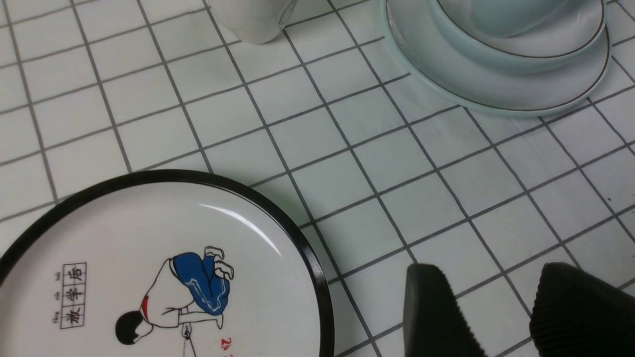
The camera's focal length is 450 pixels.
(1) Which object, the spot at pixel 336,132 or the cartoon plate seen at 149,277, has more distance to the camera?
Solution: spot at pixel 336,132
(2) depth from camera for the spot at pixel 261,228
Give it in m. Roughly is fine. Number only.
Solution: 0.28
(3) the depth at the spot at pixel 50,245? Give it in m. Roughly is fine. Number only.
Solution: 0.26
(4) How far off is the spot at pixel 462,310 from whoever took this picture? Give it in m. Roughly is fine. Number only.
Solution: 0.09
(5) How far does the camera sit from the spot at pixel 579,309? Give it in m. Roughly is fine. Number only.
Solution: 0.09
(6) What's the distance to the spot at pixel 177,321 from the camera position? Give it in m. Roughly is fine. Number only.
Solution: 0.26
